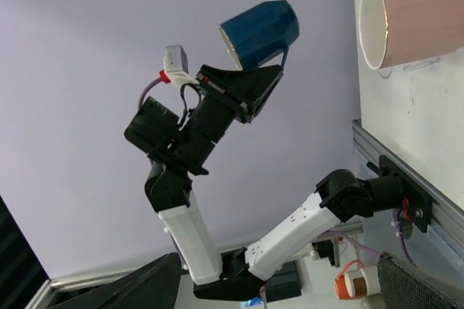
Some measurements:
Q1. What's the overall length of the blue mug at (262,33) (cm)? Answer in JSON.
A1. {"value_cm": 11.1}

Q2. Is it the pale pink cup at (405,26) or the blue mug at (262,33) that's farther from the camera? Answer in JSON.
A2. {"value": "blue mug"}

